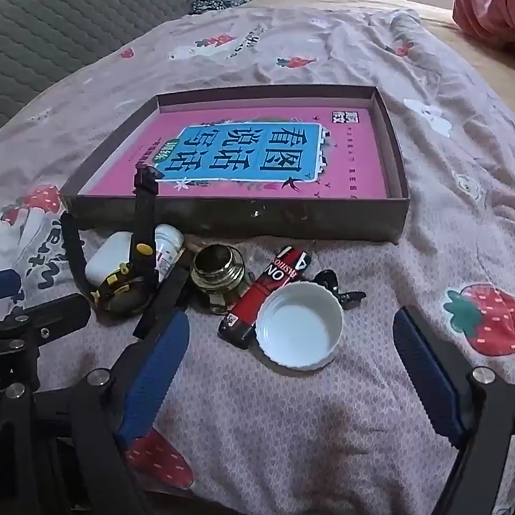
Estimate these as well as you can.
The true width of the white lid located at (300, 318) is 5cm.
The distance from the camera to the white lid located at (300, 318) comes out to 18cm.
